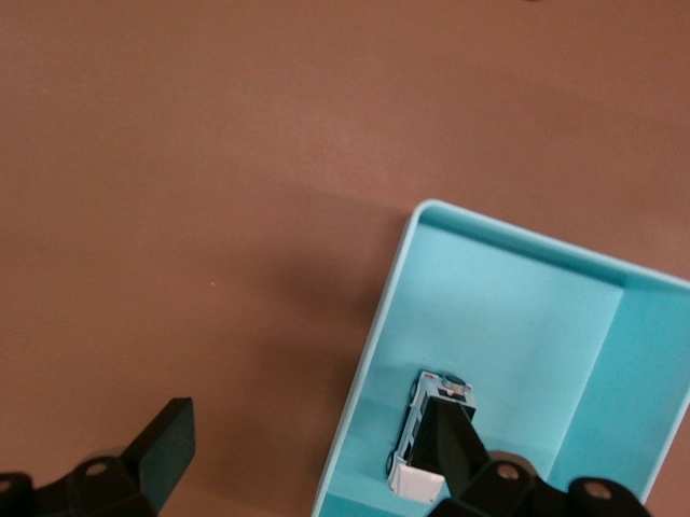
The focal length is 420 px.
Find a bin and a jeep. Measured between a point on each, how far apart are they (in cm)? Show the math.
Bin: at (518, 312), depth ≈ 40.4 cm
Jeep: at (415, 427), depth ≈ 37.8 cm
Difference in the image plane ≈ 14.5 cm
Depth difference = 40.4 - 37.8 = 2.6 cm
Distance = sqrt(difference in the image plane^2 + depth difference^2) = sqrt(14.5^2 + 2.6^2) = 14.7 cm
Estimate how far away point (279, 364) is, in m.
0.415
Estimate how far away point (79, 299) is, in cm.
41.1
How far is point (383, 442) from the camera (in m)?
0.421
